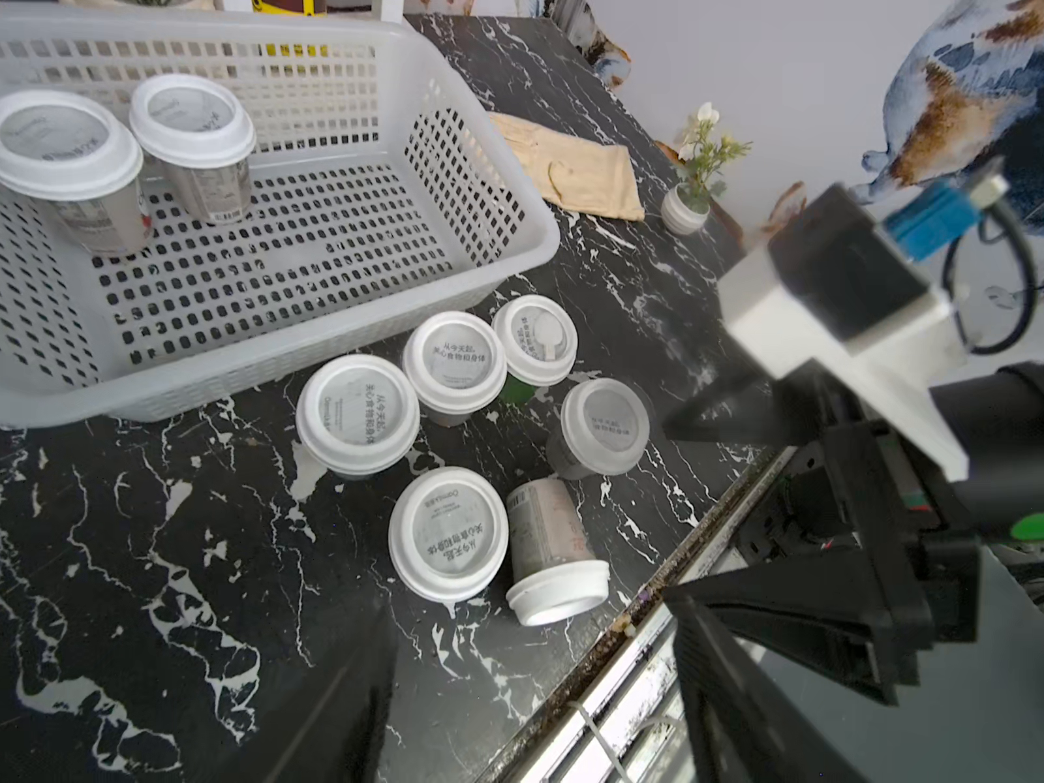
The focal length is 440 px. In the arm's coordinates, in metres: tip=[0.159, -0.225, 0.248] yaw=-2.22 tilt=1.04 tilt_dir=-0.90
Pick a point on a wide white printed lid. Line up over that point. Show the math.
Wide white printed lid: pixel (450, 523)
Where the gripper would land: (399, 644)
Error right in the image ~ 0.012 m
Error up in the image ~ 0.058 m
Image right, in the arm's axes = (cos(yaw), sin(yaw)) = (cos(-2.22), sin(-2.22)) = (-0.605, -0.797)
Image up, in the arm's axes = (-sin(yaw), cos(yaw)) = (0.797, -0.605)
Move = error right * image right + error up * image up = 0.012 * (-0.605, -0.797) + 0.058 * (0.797, -0.605) = (0.039, -0.045) m
Target = tip + move = (0.159, -0.225) + (0.039, -0.045) = (0.198, -0.270) m
Distance to move = sqrt(0.039**2 + (-0.045)**2) = 0.060 m
Lined up before moving (within 0.02 m)? 0.060 >= 0.02, so no
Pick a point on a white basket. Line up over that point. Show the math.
White basket: pixel (398, 216)
Where the gripper would land: (399, 644)
Error right in the image ~ -0.054 m
Error up in the image ~ 0.344 m
Image right, in the arm's axes = (cos(yaw), sin(yaw)) = (cos(-2.22), sin(-2.22)) = (-0.605, -0.797)
Image up, in the arm's axes = (-sin(yaw), cos(yaw)) = (0.797, -0.605)
Move = error right * image right + error up * image up = -0.054 * (-0.605, -0.797) + 0.344 * (0.797, -0.605) = (0.307, -0.165) m
Target = tip + move = (0.159, -0.225) + (0.307, -0.165) = (0.466, -0.390) m
Distance to move = sqrt(0.307**2 + (-0.165)**2) = 0.349 m
Lined up before moving (within 0.02 m)? 0.349 >= 0.02, so no
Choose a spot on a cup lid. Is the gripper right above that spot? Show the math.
Cup lid: pixel (59, 151)
Where the gripper would land: (399, 644)
Error right in the image ~ -0.247 m
Error up in the image ~ 0.242 m
Image right, in the arm's axes = (cos(yaw), sin(yaw)) = (cos(-2.22), sin(-2.22)) = (-0.605, -0.797)
Image up, in the arm's axes = (-sin(yaw), cos(yaw)) = (0.797, -0.605)
Move = error right * image right + error up * image up = -0.247 * (-0.605, -0.797) + 0.242 * (0.797, -0.605) = (0.342, 0.050) m
Target = tip + move = (0.159, -0.225) + (0.342, 0.050) = (0.501, -0.175) m
Distance to move = sqrt(0.342**2 + 0.050**2) = 0.346 m
Lined up (within 0.02 m)? 0.346 >= 0.02, so no
